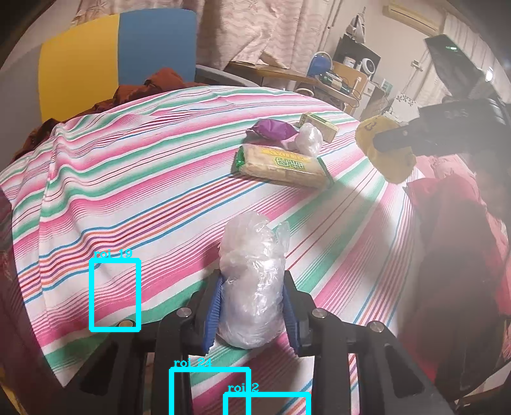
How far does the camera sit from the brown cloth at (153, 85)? The camera is 32.3 centimeters from the brown cloth at (153, 85).
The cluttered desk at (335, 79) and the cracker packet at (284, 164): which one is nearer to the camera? The cracker packet is nearer the lens.
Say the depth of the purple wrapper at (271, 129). I'd estimate 24.0 centimeters.
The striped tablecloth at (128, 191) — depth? Somewhere near 15.7 centimeters.
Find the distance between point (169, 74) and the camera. That's 33.2 centimeters.
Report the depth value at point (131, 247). 12.3 centimeters or so.
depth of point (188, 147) The depth is 21.9 centimeters.
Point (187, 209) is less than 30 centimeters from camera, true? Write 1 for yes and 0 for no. 1
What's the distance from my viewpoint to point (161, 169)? 18.4 centimeters, roughly.
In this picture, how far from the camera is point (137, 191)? 16.0 centimeters, roughly.
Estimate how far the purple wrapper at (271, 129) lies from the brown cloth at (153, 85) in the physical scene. approx 32.1 centimeters
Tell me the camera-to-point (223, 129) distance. Close to 26.3 centimeters.
